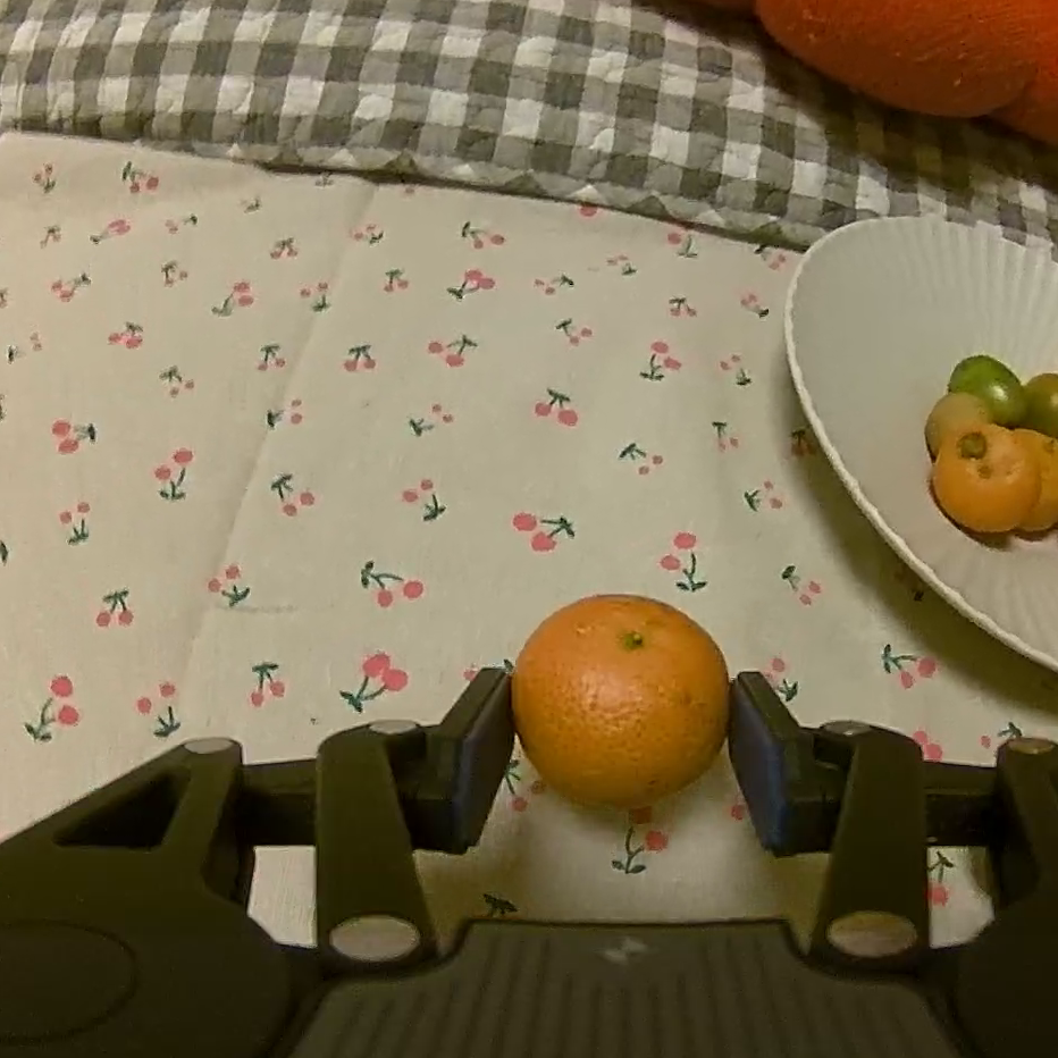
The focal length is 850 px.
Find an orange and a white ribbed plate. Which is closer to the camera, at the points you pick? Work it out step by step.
Orange: pixel (618, 682), depth ≈ 14.0 cm
White ribbed plate: pixel (889, 303), depth ≈ 30.9 cm
Compare the depths: 14.0 < 30.9
Closer: orange
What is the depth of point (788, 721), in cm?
12.5
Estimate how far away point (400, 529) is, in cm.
23.7
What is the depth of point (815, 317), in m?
0.276
